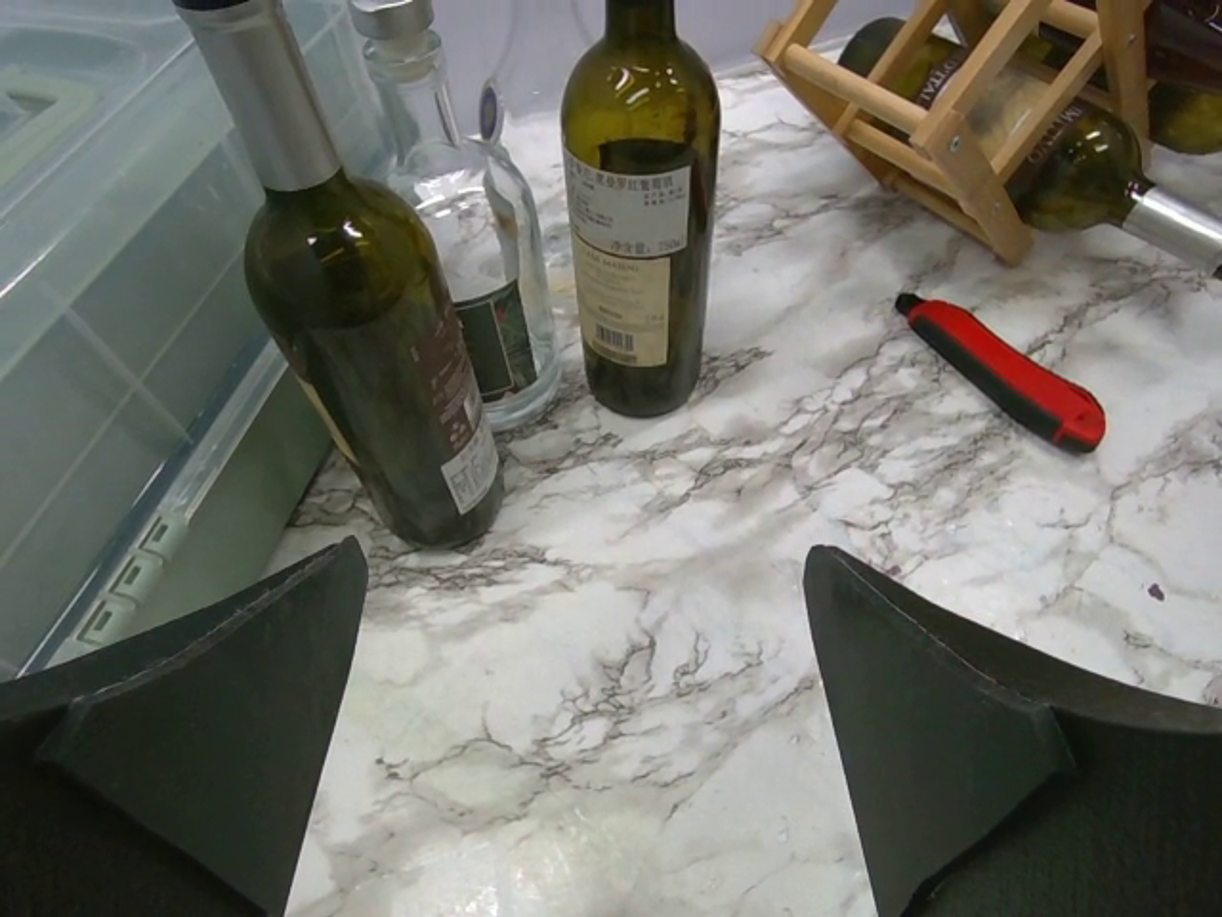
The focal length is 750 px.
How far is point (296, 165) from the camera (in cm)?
24.7
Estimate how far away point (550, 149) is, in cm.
64.6
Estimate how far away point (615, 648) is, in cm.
39.0
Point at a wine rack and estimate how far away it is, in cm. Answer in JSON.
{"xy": [940, 167], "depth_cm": 38.0}
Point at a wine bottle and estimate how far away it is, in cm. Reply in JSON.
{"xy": [346, 281], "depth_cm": 27.1}
